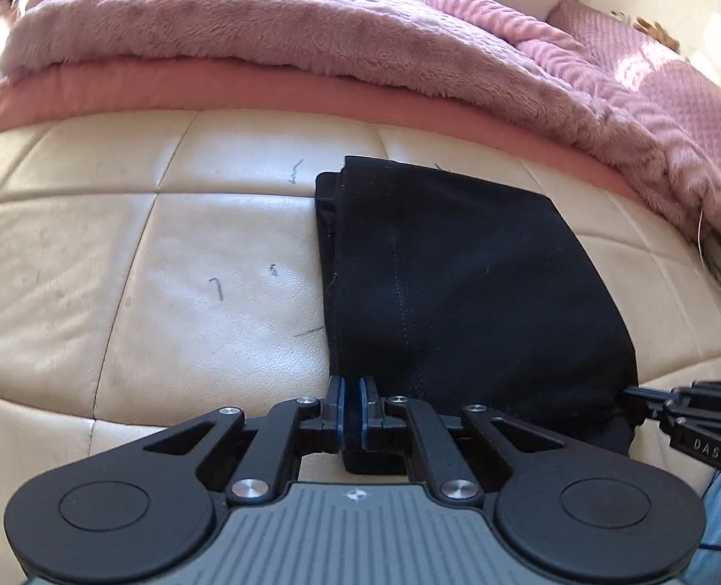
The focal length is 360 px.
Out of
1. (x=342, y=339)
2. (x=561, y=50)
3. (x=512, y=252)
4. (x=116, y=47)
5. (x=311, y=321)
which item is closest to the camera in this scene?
(x=342, y=339)

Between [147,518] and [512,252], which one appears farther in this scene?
[512,252]

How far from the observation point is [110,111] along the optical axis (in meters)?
0.296

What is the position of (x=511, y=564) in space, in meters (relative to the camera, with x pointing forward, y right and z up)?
(0.040, 0.024, -0.042)

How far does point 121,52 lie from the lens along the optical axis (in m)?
0.289

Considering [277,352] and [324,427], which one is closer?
[324,427]

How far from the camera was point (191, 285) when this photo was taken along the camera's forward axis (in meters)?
0.191

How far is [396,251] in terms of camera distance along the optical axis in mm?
203

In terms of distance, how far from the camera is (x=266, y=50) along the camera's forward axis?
335 mm

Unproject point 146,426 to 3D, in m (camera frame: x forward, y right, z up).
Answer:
(0.139, -0.102, -0.063)

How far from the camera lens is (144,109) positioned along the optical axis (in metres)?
0.308

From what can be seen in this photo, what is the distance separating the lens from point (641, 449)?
0.194 m

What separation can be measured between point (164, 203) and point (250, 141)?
105 millimetres

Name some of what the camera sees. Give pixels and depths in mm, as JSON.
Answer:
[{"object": "black pants", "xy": [474, 278], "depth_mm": 205}, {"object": "cream leather cushion", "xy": [140, 269], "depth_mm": 188}]

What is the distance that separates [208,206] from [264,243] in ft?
0.180

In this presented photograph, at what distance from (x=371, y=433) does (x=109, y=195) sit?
0.257m

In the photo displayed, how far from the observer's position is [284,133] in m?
0.309

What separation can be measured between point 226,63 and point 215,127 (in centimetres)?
12.5
